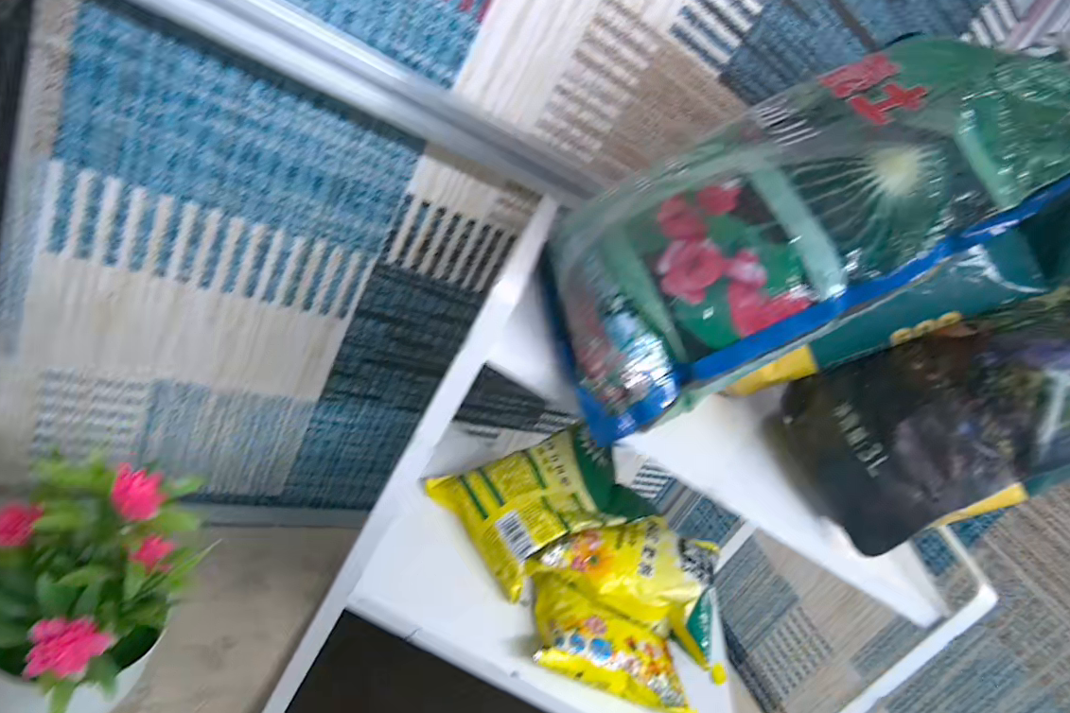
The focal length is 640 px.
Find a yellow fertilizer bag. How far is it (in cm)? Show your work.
Pixel: (607, 651)
Opposite edges: (598, 688), (626, 619)
Size in pixels = √((626 − 598)² + (688 − 619)²) = 74 px
Actual size ≈ 4.4 cm
Distance from the camera = focal length × actual size ÷ size in pixels = 640 × 4.4 ÷ 74 = 38.1 cm
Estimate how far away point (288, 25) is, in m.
0.38
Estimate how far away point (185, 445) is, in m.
0.55
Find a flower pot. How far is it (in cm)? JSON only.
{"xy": [8, 706], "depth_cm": 35.7}
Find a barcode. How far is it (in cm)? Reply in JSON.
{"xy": [513, 532], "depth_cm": 42.1}
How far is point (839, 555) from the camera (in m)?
0.32
